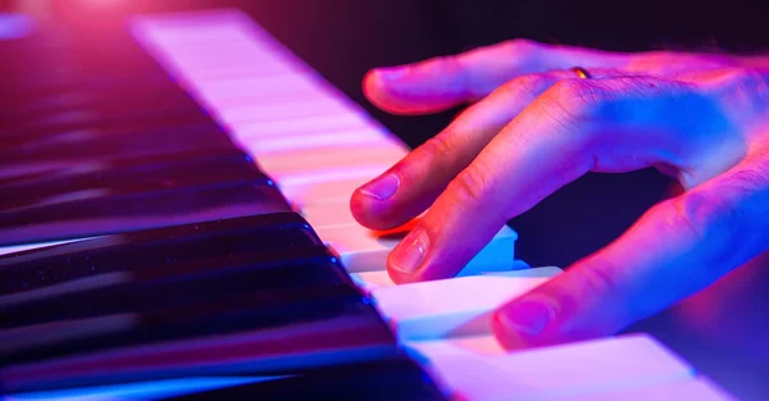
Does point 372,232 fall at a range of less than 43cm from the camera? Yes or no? yes
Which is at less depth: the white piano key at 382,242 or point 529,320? point 529,320
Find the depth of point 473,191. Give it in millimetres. 285mm
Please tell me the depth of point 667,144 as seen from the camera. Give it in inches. 12.2in
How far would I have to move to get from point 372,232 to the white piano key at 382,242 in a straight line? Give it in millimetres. 6mm
